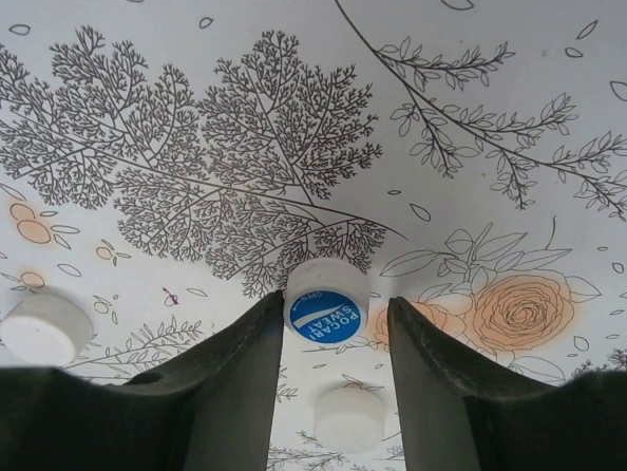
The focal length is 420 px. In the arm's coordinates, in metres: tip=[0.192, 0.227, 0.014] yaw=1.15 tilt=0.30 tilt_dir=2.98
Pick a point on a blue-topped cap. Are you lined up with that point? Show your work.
Blue-topped cap: at (325, 313)
Going straight down, the gripper lands at: (334, 303)
Gap right in the image ≈ -0.002 m
Gap up in the image ≈ 0.005 m (measured in the arm's xy plane; from this camera angle, the point appears below the landing spot)
Image right, in the arm's axes = (cos(yaw), sin(yaw)) = (cos(1.15), sin(1.15)) = (0.408, 0.913)
Image up, in the arm's axes = (-sin(yaw), cos(yaw)) = (-0.913, 0.408)
Move = gap right * image right + gap up * image up = -0.002 * (0.408, 0.913) + 0.005 * (-0.913, 0.408) = (-0.005, 0.000) m
New position = tip + move = (0.192, 0.227) + (-0.005, 0.000) = (0.187, 0.227) m
Length of the move = sqrt((-0.005)^2 + 0.000^2) = 0.005 m
Lined up (within 0.02 m)? 0.005 < 0.02, so yes
